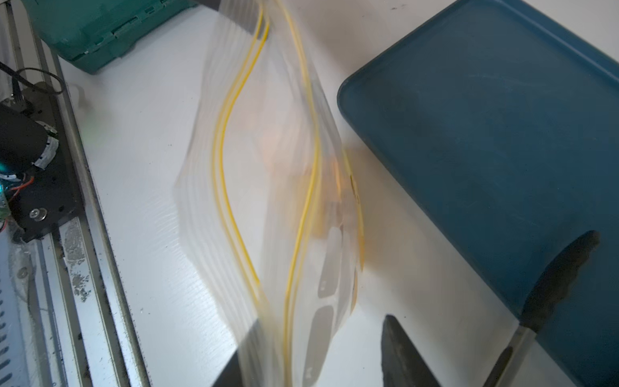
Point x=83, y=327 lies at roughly 27.3 centimeters from the camera.
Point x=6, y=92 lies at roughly 37.3 centimeters from the camera.
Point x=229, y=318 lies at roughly 25.4 centimeters from the camera.
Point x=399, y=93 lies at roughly 30.3 centimeters from the camera.
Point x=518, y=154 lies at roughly 26.3 centimeters from the camera.
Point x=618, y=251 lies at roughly 22.7 centimeters from the camera.
